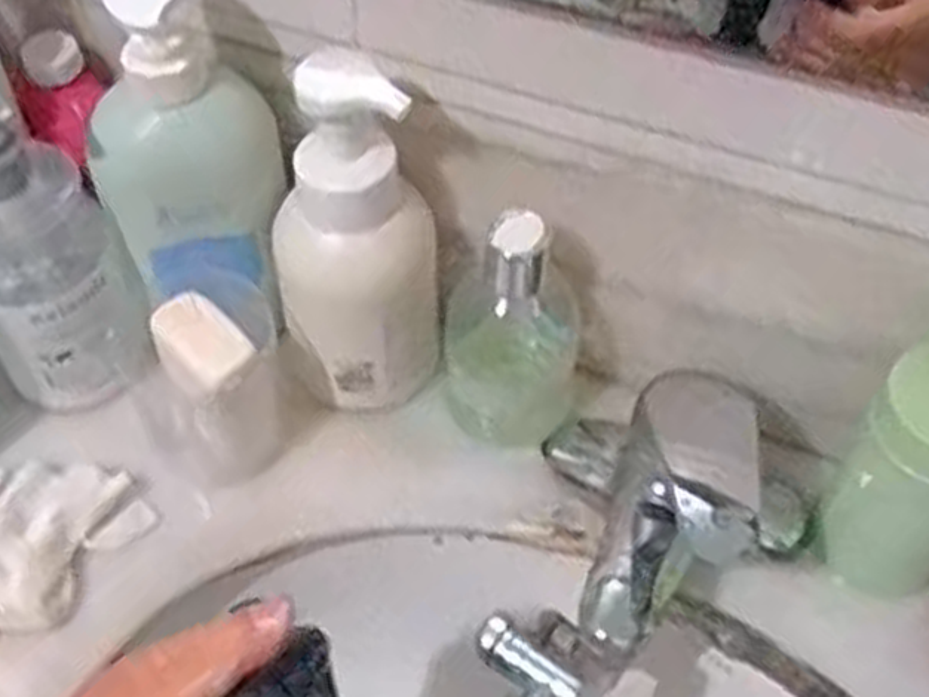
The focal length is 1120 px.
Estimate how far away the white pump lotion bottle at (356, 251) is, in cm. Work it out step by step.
Edges: (344, 47), (358, 411)
Physical span: about 17.0 cm
Span in pixels = sqrt((358 - 344)^2 + (411 - 47)^2) = 364 px
Distance from the camera = focal length * physical span / span in pixels = 1120 * 17.0 / 364 = 52.3 cm
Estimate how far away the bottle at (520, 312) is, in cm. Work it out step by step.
Edges: (513, 207), (511, 446)
Physical span: about 11.5 cm
Span in pixels = sqrt((513 - 511)^2 + (446 - 207)^2) = 239 px
Distance from the camera = focal length * physical span / span in pixels = 1120 * 11.5 / 239 = 53.9 cm
